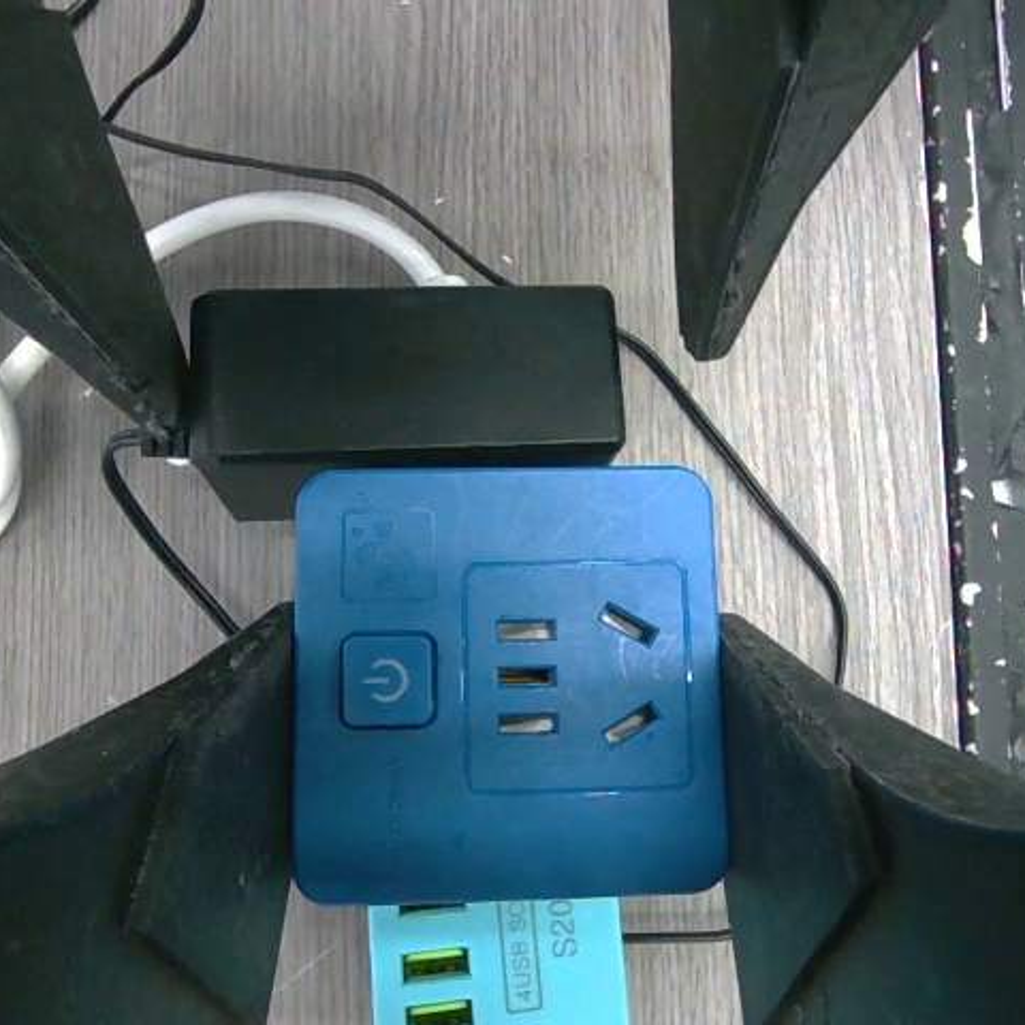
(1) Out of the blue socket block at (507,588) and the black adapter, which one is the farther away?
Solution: black adapter
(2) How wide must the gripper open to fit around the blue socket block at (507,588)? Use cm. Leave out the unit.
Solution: 5.7
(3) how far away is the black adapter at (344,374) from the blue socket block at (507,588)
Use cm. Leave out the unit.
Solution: 4.7
